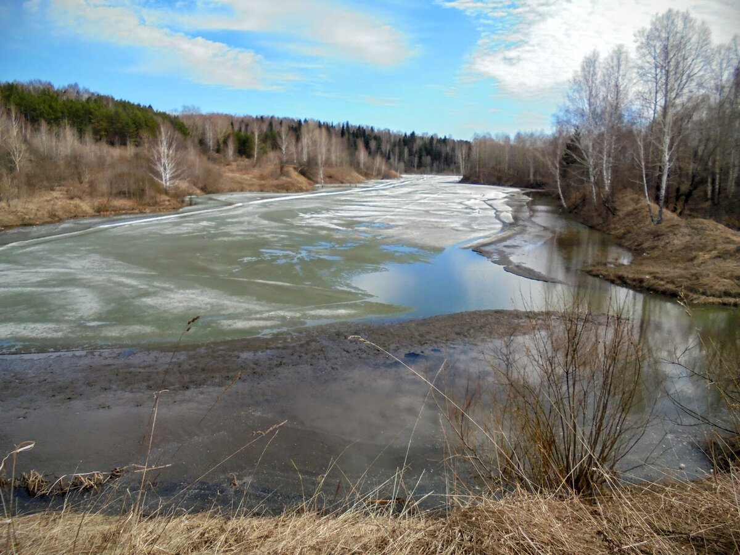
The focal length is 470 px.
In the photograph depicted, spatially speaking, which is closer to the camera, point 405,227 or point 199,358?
point 199,358

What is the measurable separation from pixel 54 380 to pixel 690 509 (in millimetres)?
7459

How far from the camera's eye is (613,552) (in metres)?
2.33

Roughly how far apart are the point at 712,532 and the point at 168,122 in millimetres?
66385

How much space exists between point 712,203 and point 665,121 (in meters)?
7.23

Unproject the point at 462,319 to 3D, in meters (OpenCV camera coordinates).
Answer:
(1.90, 0.87, 9.64)

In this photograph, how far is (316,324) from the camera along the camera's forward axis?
9.23 metres

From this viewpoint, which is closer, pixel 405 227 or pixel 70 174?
pixel 405 227

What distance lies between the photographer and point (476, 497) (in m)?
2.94

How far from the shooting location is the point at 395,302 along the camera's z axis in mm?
10914

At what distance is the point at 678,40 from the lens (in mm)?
17938

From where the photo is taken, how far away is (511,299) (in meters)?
11.1

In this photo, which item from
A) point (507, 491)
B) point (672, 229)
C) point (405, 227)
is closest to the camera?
point (507, 491)

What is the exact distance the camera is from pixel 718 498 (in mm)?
2734

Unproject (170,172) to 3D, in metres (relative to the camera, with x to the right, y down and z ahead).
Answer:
(-15.59, -8.17, 36.56)

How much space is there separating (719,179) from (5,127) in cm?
4384

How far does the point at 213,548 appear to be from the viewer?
2.54 m

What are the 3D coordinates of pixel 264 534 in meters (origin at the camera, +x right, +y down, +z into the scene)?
(-0.62, 1.51, 2.75)

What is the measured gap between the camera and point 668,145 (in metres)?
18.5

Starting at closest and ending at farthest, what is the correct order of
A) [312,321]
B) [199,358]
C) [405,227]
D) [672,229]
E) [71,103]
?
[199,358] → [312,321] → [672,229] → [405,227] → [71,103]

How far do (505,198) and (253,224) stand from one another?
29573mm

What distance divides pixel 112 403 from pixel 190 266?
332 inches

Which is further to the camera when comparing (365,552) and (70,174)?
(70,174)
